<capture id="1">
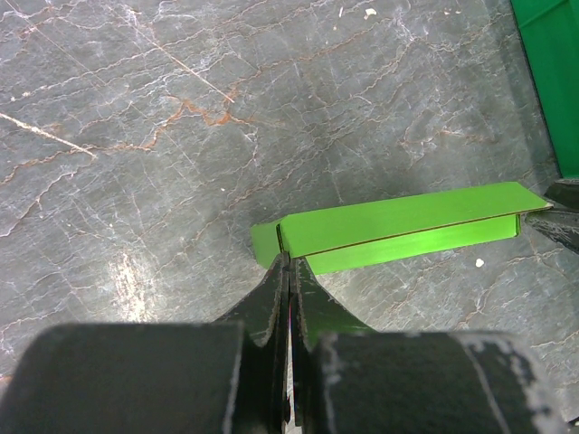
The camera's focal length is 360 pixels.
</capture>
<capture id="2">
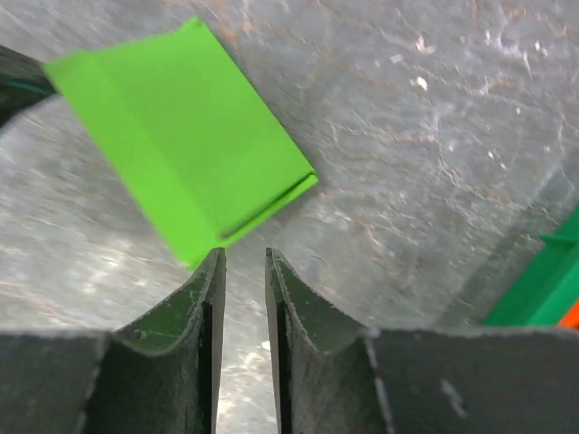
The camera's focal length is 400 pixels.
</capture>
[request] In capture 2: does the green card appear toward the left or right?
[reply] Left.
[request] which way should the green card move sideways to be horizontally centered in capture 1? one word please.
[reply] Left.
